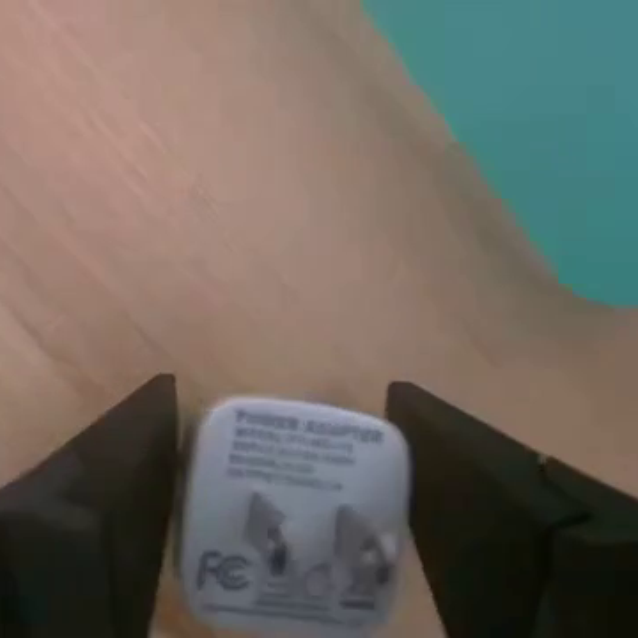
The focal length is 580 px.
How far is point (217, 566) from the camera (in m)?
0.075
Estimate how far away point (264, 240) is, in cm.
12.8
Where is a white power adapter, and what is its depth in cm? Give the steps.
Pixel: (300, 477)
Edges: (182, 505), (404, 532)
Size in the image = sqrt((404 - 182)**2 + (532 - 505)**2) = 224 px
Physical size ~ 3.0 cm
Distance from the camera = focal length * physical size / size in the image = 580 * 3.0 / 224 = 7.8 cm
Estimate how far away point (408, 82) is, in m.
0.137
